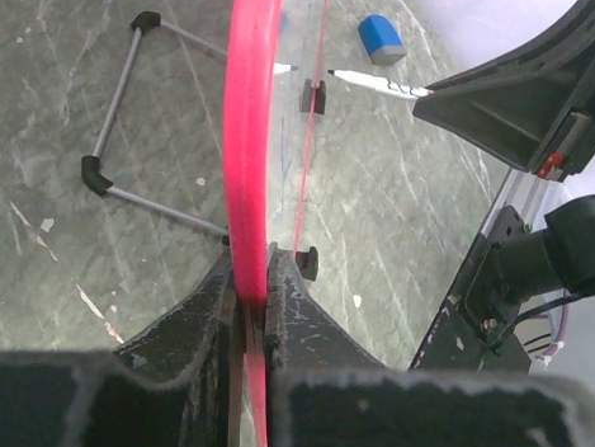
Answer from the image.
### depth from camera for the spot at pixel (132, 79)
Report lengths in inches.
15 in

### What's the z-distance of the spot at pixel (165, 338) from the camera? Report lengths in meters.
0.09 m

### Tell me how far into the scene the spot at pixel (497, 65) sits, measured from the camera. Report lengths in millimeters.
334 mm

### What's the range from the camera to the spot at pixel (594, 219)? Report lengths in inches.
19 in

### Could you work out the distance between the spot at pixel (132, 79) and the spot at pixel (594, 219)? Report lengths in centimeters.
41 cm

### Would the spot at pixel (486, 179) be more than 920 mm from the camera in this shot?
No

